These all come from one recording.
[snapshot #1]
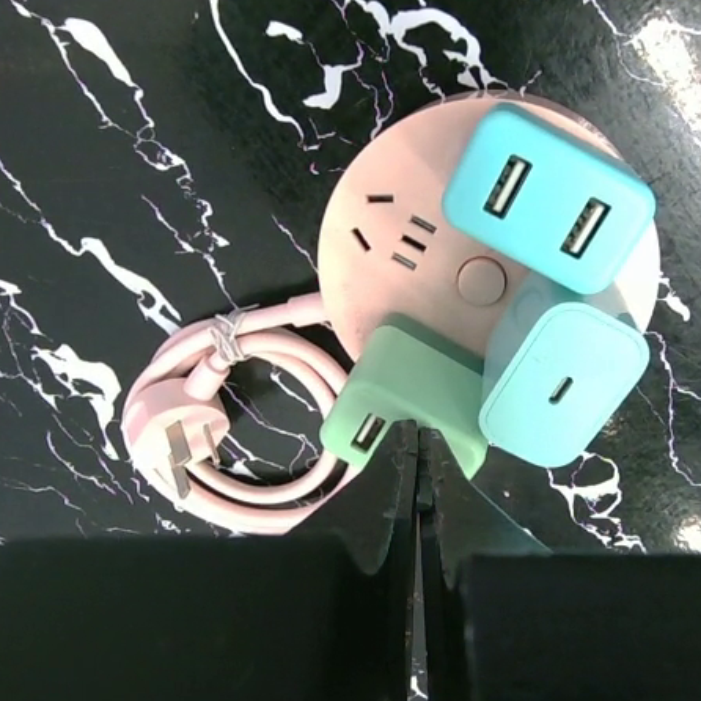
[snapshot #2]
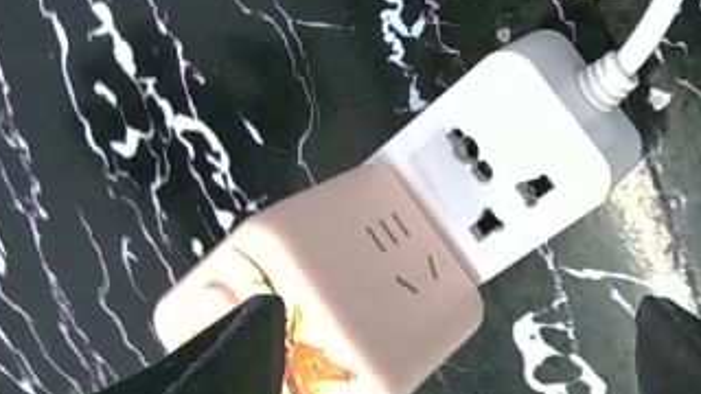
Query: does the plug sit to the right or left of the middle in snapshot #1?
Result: right
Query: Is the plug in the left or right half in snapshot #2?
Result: right
